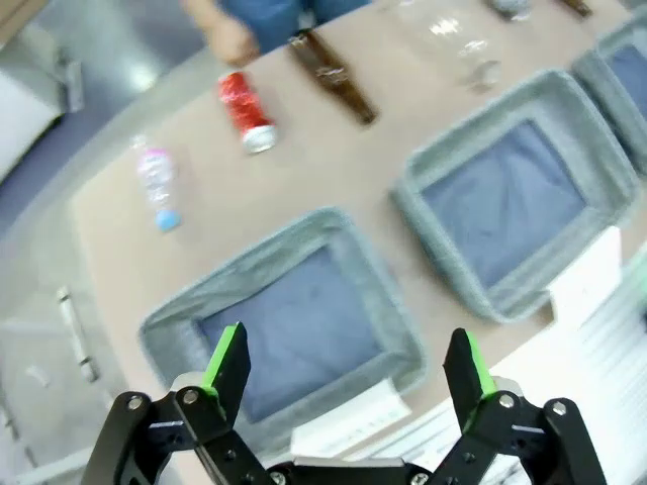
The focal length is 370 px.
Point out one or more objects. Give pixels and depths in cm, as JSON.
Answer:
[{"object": "red can", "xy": [245, 111], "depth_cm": 49.5}]

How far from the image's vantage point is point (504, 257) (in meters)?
0.444

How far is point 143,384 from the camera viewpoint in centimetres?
49.6

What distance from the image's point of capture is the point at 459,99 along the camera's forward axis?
19.45 inches

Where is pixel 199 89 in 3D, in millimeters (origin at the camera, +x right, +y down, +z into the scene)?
(-612, -780, 1623)

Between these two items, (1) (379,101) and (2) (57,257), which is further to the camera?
(2) (57,257)

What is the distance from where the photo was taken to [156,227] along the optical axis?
53.4 centimetres

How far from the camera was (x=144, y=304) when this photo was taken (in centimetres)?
51.6

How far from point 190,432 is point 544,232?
19.48 inches

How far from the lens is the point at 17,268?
1.652 m

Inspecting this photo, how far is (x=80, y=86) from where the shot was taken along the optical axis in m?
1.792

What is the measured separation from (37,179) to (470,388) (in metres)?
2.463

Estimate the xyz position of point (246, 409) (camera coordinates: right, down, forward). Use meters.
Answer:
(-0.105, 0.220, 0.458)

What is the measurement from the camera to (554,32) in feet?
1.594

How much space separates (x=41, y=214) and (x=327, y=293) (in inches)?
80.75

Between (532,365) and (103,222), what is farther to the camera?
(103,222)

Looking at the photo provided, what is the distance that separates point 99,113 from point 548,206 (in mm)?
2162
